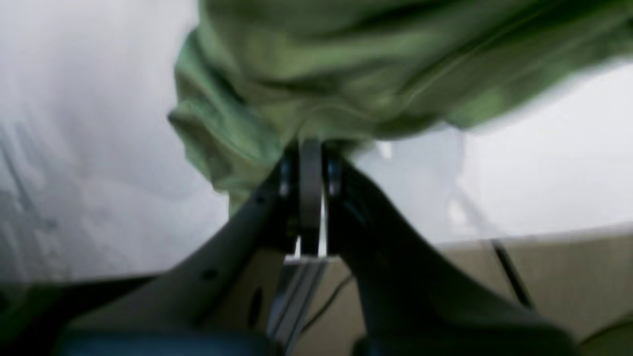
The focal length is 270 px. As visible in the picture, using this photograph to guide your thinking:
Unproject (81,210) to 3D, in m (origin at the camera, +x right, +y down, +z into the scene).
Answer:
(-0.255, 0.035, 0.290)

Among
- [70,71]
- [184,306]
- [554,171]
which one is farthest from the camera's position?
[70,71]

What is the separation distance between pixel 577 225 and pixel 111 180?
0.37m

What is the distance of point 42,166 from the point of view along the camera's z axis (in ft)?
0.91

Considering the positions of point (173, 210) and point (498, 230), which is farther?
point (173, 210)

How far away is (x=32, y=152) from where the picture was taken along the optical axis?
0.889 ft

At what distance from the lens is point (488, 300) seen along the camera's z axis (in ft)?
0.17

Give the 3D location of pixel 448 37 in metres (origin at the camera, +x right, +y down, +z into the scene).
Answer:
(0.058, -0.063, 0.121)

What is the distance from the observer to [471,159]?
0.16 meters

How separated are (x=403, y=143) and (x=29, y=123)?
341 millimetres

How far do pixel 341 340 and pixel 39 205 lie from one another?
1.27 meters

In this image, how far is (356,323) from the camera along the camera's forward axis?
1189 mm

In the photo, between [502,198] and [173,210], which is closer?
[502,198]

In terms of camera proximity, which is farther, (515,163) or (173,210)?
(173,210)

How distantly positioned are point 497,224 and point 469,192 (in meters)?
0.03

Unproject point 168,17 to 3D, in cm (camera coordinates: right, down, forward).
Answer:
(-9.5, -10.3, 17.3)

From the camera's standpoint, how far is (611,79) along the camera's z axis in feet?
0.42

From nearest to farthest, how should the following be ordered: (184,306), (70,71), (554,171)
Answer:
(184,306)
(554,171)
(70,71)

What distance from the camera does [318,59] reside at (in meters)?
0.14

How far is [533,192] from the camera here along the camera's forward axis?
162mm

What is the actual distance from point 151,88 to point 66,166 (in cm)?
15.3

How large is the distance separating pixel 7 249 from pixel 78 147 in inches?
11.17

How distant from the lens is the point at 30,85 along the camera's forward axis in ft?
0.76
